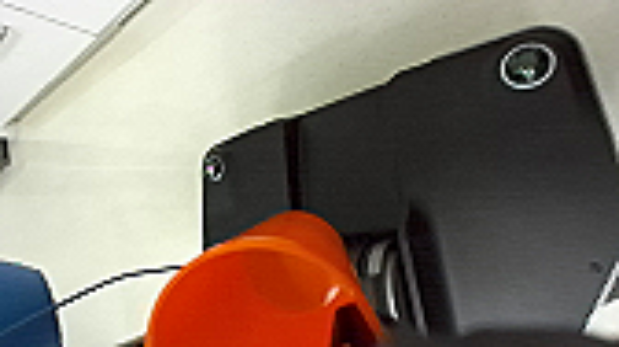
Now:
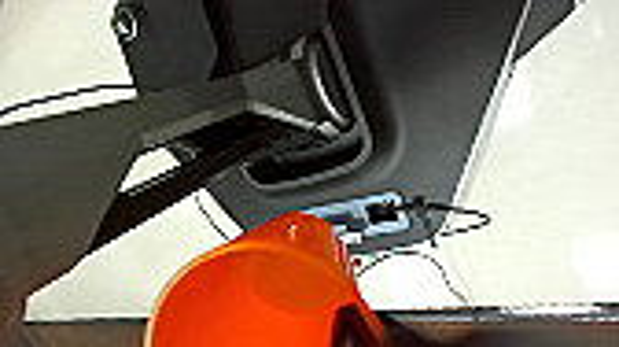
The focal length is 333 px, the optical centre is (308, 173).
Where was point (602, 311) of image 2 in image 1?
out of view
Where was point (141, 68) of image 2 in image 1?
[215, 206]
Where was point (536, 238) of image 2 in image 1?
out of view
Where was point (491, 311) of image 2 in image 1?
out of view
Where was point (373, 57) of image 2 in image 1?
[443, 275]
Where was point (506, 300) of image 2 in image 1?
out of view
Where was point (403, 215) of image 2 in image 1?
out of view
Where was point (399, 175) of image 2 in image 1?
out of view
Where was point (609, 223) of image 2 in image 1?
out of view
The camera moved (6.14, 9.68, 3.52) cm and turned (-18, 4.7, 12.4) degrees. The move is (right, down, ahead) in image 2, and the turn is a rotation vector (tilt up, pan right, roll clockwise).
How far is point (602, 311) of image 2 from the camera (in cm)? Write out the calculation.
In image 1: out of view, so can't triangulate
Estimated depth ≈ 66.9 cm
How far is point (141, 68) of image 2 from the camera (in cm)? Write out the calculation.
In image 1: (215, 206)
Lens distortion: small
Without the rotation = (215, 206) rotated by (18, -4.7, -12.4) degrees = (182, 124)
Shift in y = 124 − 68 = 56 px
Pixels from centre = 124 − 173 = -49 px
Depth = (focal length × move down − pixels from centre × move ahead) / shift = (333 × 9.68 − (-49) × 3.52) / 56 = (3223.44 − (-172.48)) / 56 = 3395.92 / 56 = 60.6 cm
